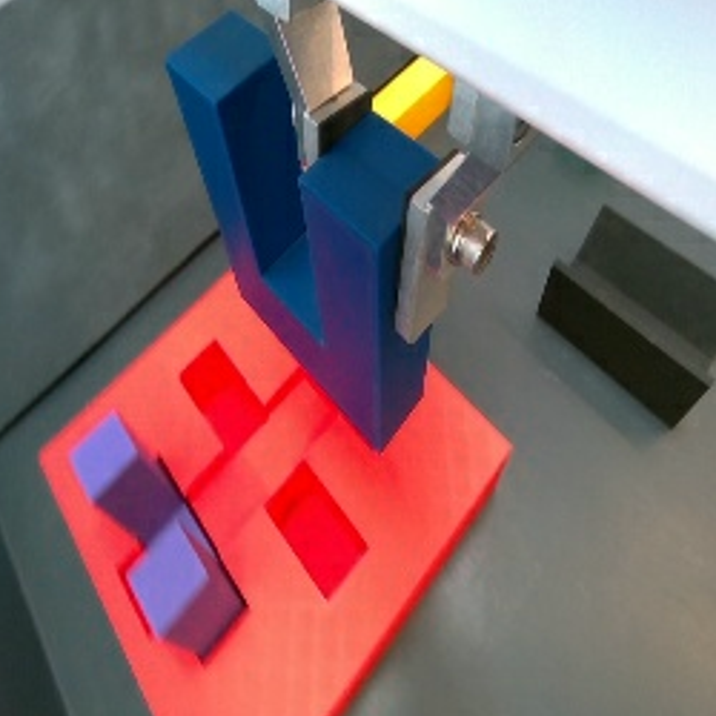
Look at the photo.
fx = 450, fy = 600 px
In this picture, how far from the camera is the point at 81,267 in inches?
In this image, the depth of the point at 81,267 is roughly 15.6 inches.
How far do you reckon the point at 565,479 is from the point at 325,511 in inches?
The point at 565,479 and the point at 325,511 sit about 6.9 inches from each other.
Camera-to-point at 494,413 range in inches?
Along the camera's viewing axis, the point at 494,413 is 14.0 inches out.
